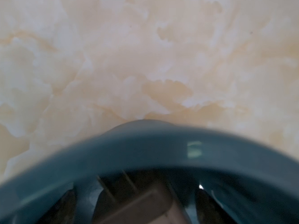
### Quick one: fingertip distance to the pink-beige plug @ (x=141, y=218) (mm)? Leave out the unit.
28

